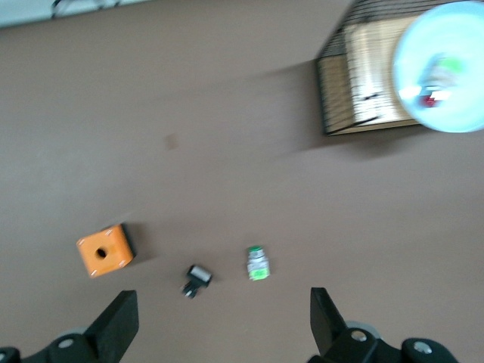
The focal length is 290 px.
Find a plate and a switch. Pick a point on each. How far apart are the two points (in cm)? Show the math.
Plate: at (463, 113), depth ≈ 43.7 cm
Switch: at (200, 276), depth ≈ 59.2 cm
Offset across the image ≈ 51.1 cm
Depth offset = 59.2 - 43.7 = 15.5 cm
Total distance = √(offset across the image² + depth offset²) = √(51.1² + 15.5²) = 53.4 cm
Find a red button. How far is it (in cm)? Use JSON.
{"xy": [429, 100], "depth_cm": 43.1}
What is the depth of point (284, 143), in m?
0.602
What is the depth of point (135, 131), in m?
0.597
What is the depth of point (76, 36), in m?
0.581
